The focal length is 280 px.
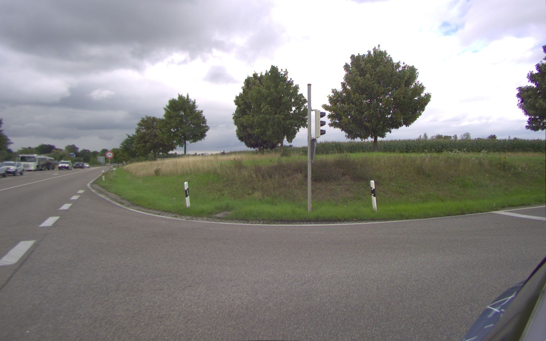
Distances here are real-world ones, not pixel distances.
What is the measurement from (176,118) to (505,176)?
113ft

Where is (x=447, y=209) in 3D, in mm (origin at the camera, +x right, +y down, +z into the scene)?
(5447, 1232, 8618)

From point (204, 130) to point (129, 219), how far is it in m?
33.1

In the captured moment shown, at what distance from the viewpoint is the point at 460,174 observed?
14.3 m

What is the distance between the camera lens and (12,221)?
7156mm

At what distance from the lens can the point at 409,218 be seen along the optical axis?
7.89m

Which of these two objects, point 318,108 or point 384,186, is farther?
point 384,186

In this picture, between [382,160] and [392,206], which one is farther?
[382,160]

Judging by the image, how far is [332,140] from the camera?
37.6m

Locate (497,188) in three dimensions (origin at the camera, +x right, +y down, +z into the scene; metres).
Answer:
(10.83, 0.97, 13.41)

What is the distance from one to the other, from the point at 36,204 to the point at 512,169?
2207 centimetres

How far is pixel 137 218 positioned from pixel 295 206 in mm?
5048

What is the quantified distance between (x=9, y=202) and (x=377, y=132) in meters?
23.3

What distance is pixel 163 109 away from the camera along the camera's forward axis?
37871 millimetres

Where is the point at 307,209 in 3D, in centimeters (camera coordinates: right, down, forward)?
(115, 124, 856)

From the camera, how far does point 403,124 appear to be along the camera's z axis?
2479 centimetres

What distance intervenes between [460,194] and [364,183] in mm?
4248

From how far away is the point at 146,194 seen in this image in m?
12.5

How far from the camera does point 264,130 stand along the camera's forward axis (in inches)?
767

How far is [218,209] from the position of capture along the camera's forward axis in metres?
9.32

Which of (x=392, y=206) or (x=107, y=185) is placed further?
(x=107, y=185)

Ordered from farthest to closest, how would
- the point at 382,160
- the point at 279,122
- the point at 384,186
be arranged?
1. the point at 279,122
2. the point at 382,160
3. the point at 384,186

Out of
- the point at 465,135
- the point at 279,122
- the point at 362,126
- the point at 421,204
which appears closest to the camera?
the point at 421,204
